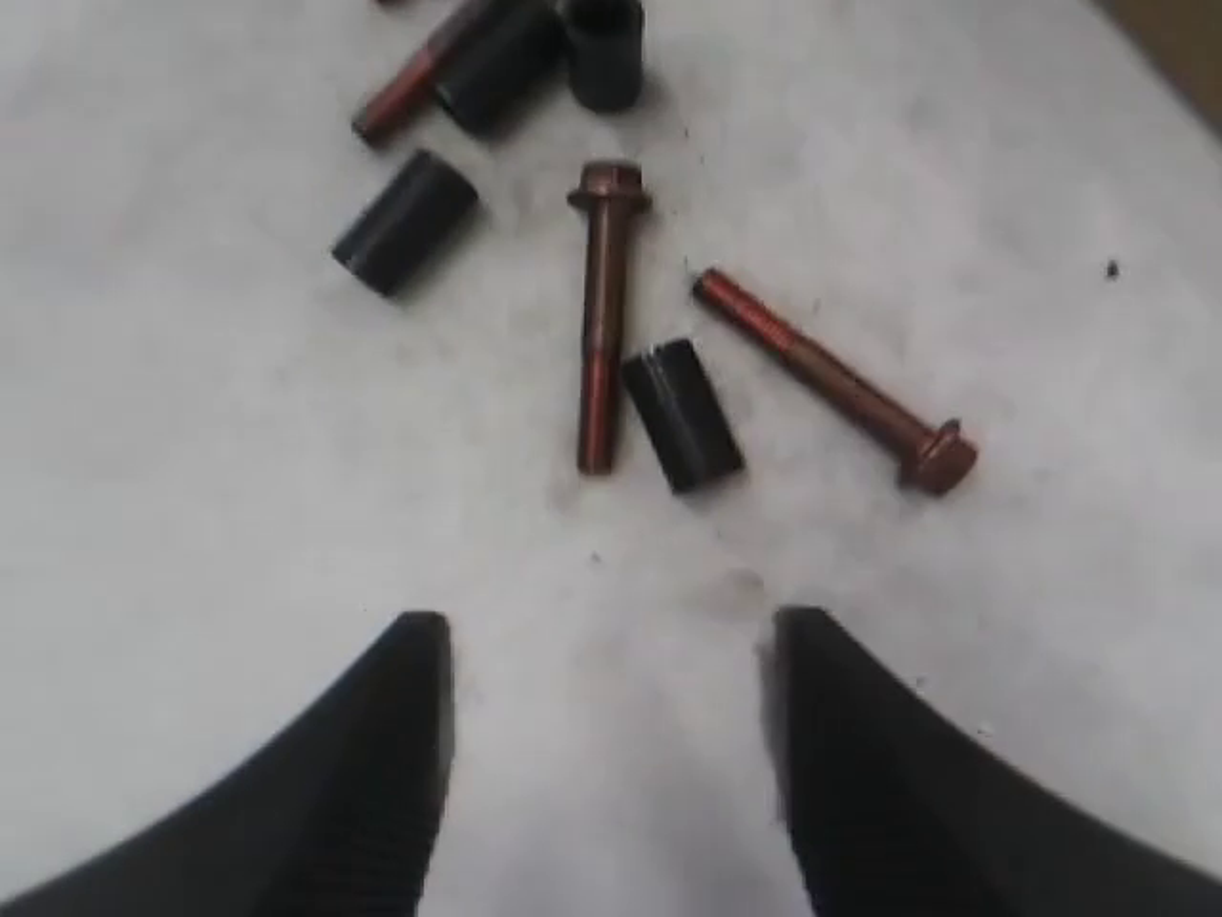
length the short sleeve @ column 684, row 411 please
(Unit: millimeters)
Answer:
33
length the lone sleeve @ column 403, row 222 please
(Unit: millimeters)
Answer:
33
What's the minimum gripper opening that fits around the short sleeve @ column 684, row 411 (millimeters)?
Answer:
17
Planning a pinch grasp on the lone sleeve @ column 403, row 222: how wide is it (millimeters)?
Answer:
18
